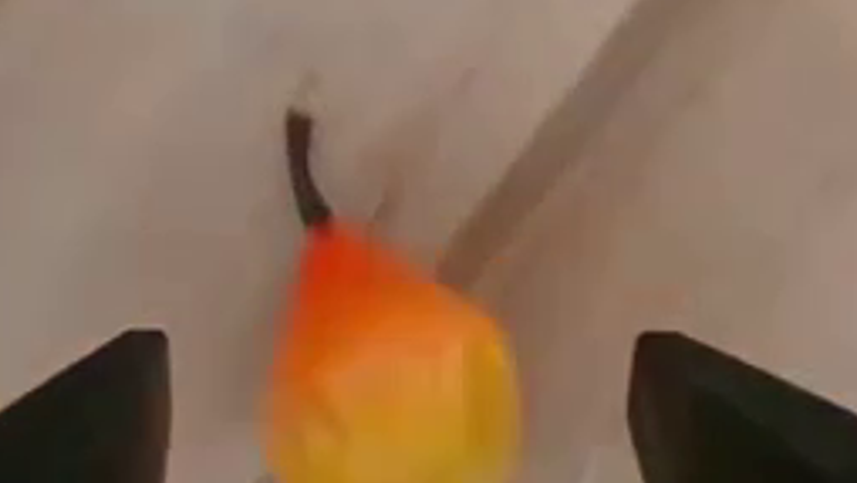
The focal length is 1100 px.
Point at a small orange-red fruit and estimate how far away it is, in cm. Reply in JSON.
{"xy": [389, 393], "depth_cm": 11.7}
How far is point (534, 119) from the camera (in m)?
0.141
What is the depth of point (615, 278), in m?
0.143
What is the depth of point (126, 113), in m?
0.142
